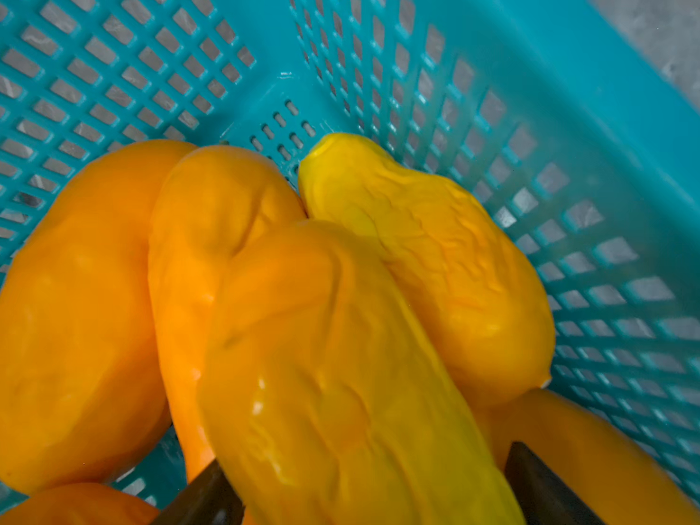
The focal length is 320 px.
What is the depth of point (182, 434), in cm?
10.7
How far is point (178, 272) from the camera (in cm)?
10.3
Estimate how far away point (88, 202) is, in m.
0.130
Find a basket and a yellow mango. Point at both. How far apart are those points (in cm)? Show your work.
Basket: at (504, 96), depth ~ 6.9 cm
Yellow mango: at (469, 283), depth ~ 8.8 cm
Offset in the image plane ~ 3.8 cm
Depth offset = 8.8 - 6.9 = 1.9 cm
Straight-line distance = sqrt(offset in the image plane**2 + depth offset**2) = sqrt(3.8**2 + 1.9**2) = 4.2 cm
